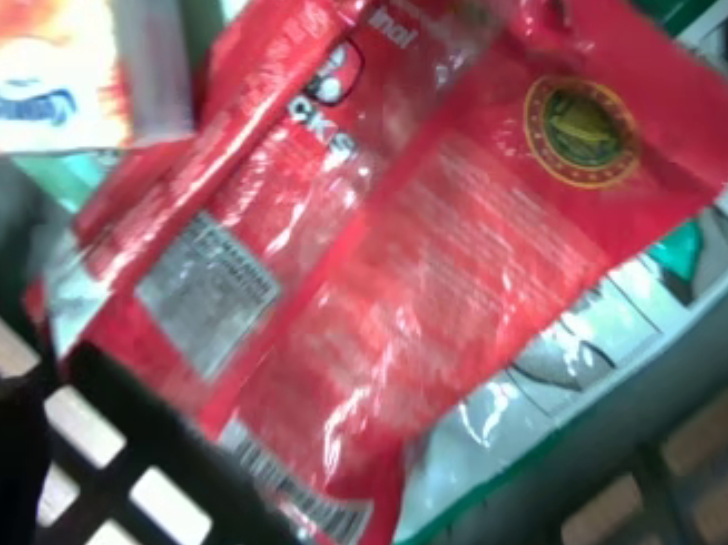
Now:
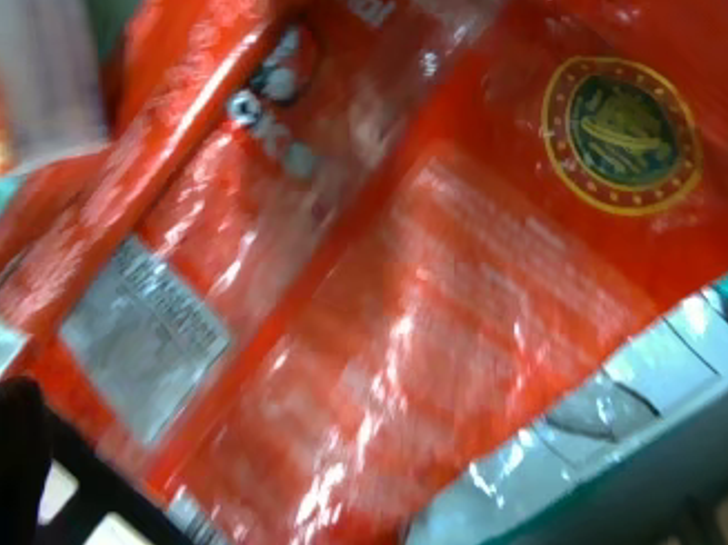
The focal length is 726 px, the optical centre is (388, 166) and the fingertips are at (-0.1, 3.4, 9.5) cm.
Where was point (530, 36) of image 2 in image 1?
[514, 59]
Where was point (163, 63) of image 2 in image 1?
[243, 71]
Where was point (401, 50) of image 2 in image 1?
[421, 66]
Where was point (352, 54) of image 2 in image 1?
[385, 68]
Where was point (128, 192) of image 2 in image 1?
[208, 168]
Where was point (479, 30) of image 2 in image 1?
[478, 53]
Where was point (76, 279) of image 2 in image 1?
[156, 243]
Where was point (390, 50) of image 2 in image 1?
[413, 65]
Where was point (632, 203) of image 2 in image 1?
[588, 179]
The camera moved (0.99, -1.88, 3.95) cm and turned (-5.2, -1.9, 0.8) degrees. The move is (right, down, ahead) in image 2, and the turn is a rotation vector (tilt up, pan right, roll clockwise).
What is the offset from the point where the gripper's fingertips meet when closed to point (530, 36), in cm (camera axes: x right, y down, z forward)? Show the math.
In image 1: (514, 59)
Lens distortion: small
With the camera's turn undone = (514, 59) rotated by (5.2, 1.9, -0.8) degrees = (539, -12)
Disparity in y = -12 - 36 = -48 px
Pixels from centre = -12 - 166 = -178 px
Depth = (focal length * move down - pixels from centre * move ahead) / disparity = (726 * (-1.88) - (-178) * 3.95) / (-48) = (-1364.88 - (-703.1)) / (-48) = -661.78 / (-48) = 13.8 cm
Right of the camera = (x - centre x) * depth / focal length = (530 - 388) * 13.8 / 726 = 2.7 cm
Down from the camera = (y - centre y) * depth / focal length = (36 - 166) * 13.8 / 726 = -2.5 cm
From the fingertips = (right, down, depth) - fingertips = (2.7, -2.5, 13.8) - (-0.1, 3.4, 9.5) = (2.8, -5.9, 4.3) cm
If I closed now, would that point be between the fingertips? no
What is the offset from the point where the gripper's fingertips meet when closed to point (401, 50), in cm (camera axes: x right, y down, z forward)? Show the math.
In image 1: (421, 66)
Lens distortion: small
With the camera's turn undone = (421, 66) rotated by (5.2, 1.9, -0.8) degrees = (444, -3)
Disparity in y = -3 - 50 = -53 px
Pixels from centre = -3 - 166 = -169 px
Depth = (focal length * move down - pixels from centre * move ahead) / disparity = (726 * (-1.88) - (-169) * 3.95) / (-53) = (-1364.88 - (-667.55)) / (-53) = -697.33 / (-53) = 13.2 cm
Right of the camera = (x - centre x) * depth / focal length = (401 - 388) * 13.2 / 726 = 0.2 cm
Down from the camera = (y - centre y) * depth / focal length = (50 - 166) * 13.2 / 726 = -2.1 cm
From the fingertips = (right, down, depth) - fingertips = (0.2, -2.1, 13.2) - (-0.1, 3.4, 9.5) = (0.3, -5.5, 3.7) cm
If I closed now, would that point be between the fingertips? no
